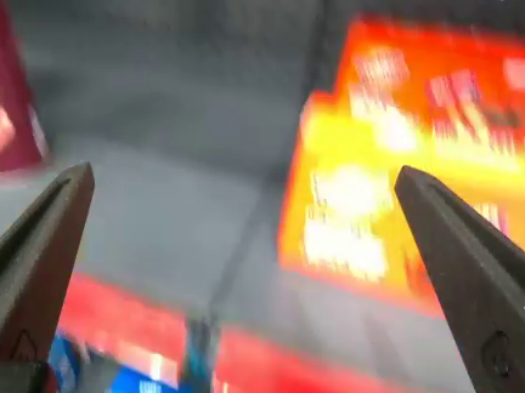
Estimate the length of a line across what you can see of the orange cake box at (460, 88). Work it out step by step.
Actual span ≈ 7.7 cm
Edges: (456, 124), (468, 31)
Apparent span = √((468 − 456)² + (124 − 31)²) = 94 px
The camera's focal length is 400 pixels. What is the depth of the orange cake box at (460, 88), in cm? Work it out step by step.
Depth = focal length × actual span ÷ apparent span = 400 × 7.7 ÷ 94 = 32.8 cm
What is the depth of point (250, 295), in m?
0.26
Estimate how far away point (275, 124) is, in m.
0.41
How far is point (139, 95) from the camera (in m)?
0.45
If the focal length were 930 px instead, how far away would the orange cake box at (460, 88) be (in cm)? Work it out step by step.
Depth = focal length × actual span ÷ apparent span = 930 × 7.7 ÷ 94 = 76.2 cm
